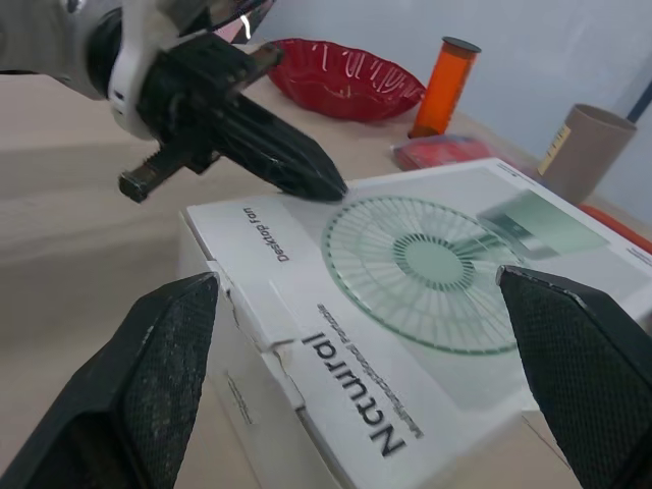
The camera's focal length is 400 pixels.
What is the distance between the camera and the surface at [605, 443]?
around 0.063 metres
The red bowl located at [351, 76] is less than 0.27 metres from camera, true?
nope
